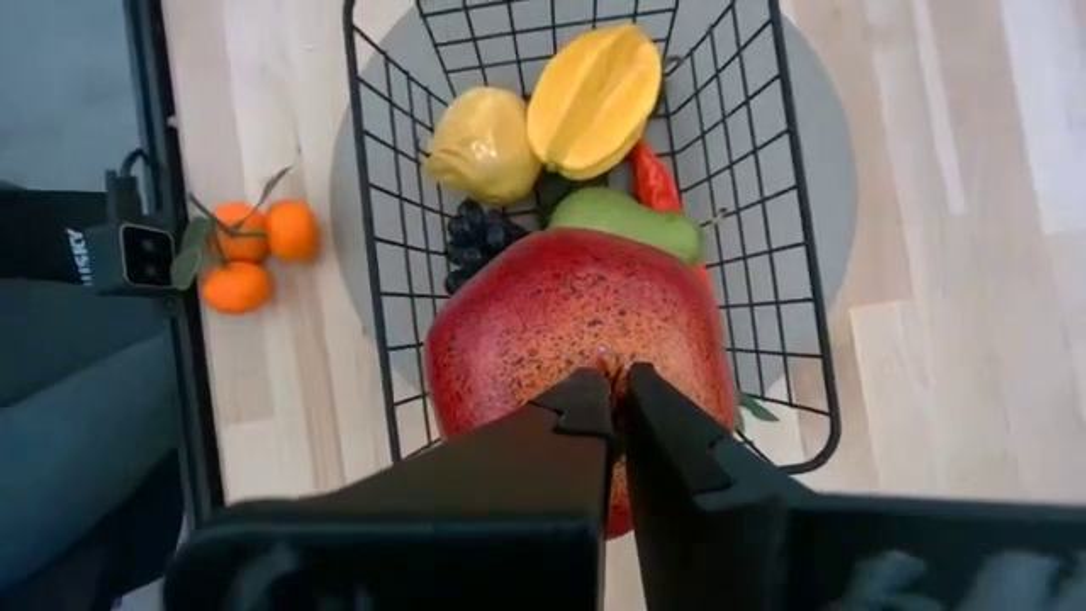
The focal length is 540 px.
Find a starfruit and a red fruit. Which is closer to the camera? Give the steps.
Starfruit: at (598, 90), depth ≈ 31.7 cm
Red fruit: at (586, 299), depth ≈ 11.5 cm
Depths: 11.5 < 31.7
Closer to the camera: red fruit
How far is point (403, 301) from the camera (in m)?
0.393
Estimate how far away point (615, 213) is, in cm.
32.0
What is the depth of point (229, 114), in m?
0.410
